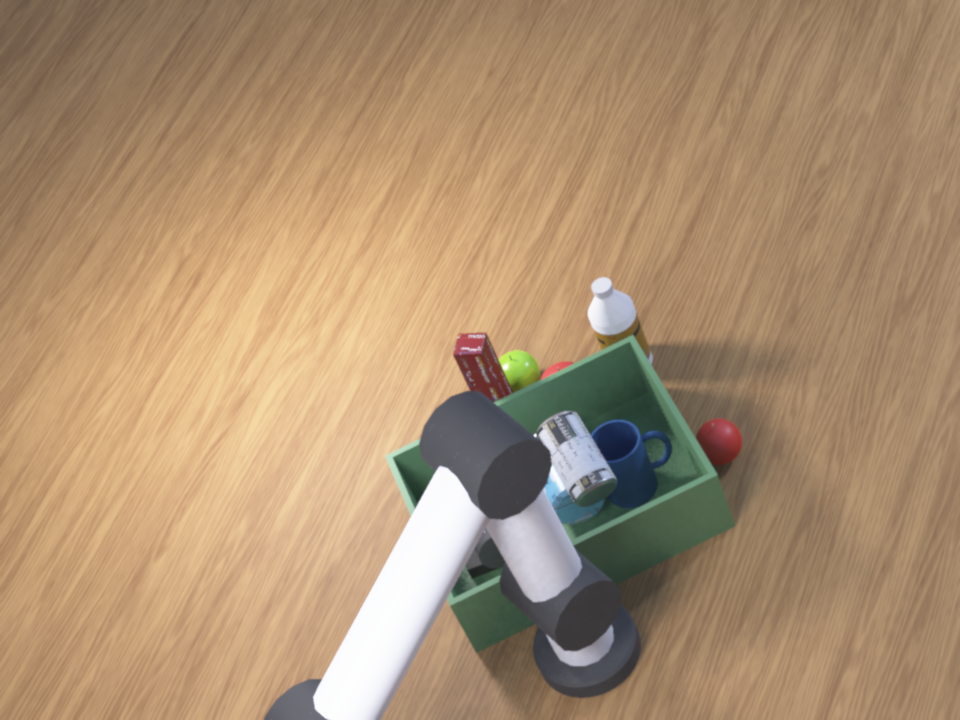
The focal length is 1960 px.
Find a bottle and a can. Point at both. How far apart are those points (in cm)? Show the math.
Bottle: at (615, 317), depth ≈ 285.9 cm
Can: at (577, 459), depth ≈ 267.0 cm
Gap in the image plane ≈ 20.8 cm
Depth gap = 285.9 - 267.0 = 18.9 cm
Total distance = √(gap in the image plane² + depth gap²) = √(20.8² + 18.9²) = 28.1 cm
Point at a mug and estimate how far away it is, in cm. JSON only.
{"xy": [630, 461], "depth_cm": 271.9}
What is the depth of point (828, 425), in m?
2.784
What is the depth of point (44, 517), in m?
3.135
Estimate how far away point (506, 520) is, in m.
2.358
